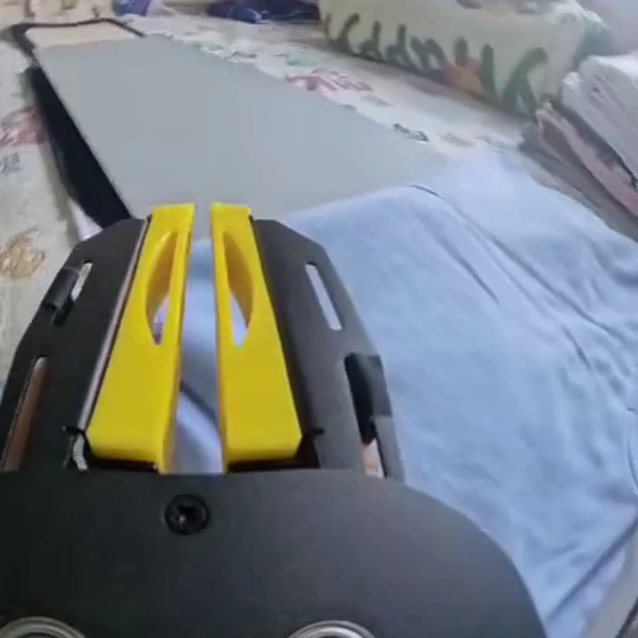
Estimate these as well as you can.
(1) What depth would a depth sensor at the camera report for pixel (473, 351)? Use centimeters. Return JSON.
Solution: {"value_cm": 28.6}
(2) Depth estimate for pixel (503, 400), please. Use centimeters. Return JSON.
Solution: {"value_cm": 26.1}
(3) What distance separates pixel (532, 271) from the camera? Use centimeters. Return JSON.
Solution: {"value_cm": 37.6}
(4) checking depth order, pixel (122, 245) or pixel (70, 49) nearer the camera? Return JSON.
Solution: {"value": "pixel (122, 245)"}
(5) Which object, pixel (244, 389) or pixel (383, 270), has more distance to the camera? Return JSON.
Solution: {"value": "pixel (383, 270)"}
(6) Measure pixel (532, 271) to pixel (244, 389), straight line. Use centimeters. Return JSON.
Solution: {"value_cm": 37.7}
